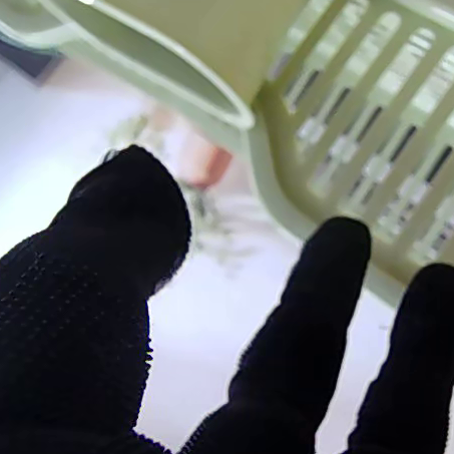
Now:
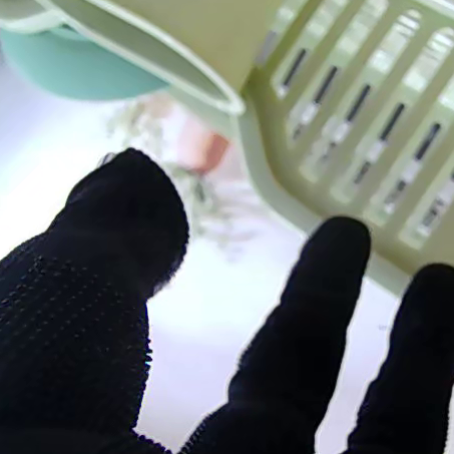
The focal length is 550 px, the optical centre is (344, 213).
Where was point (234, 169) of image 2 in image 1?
[238, 183]
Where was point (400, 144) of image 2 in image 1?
[409, 166]
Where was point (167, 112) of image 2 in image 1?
[171, 126]
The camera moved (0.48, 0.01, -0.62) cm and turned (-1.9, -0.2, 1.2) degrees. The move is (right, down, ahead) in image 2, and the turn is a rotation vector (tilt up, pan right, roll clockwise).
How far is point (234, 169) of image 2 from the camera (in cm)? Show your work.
Match in image 1: (238, 183)
Lens distortion: small
Corrected for the turn = (238, 183) rotated by (1.9, 0.2, -1.2) degrees = (239, 167)
Parallax in x = 239 - 234 = 5 px, too small to triangulate
Estimated depth: about 86.1 cm
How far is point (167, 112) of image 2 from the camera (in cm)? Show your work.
Match in image 1: (171, 126)
Lens distortion: small
Corrected for the turn = (171, 126) rotated by (1.9, 0.2, -1.2) degrees = (170, 111)
Parallax in x = 170 - 167 = 3 px, too small to triangulate
Estimated depth: about 87.8 cm
